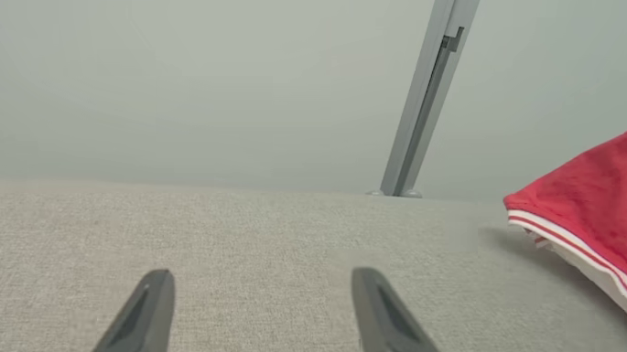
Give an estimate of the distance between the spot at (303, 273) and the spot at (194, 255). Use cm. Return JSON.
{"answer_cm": 7.3}
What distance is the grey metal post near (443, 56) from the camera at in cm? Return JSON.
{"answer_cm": 72.5}
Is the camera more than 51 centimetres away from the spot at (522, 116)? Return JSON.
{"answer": true}
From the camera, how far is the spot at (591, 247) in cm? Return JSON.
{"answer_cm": 32.8}
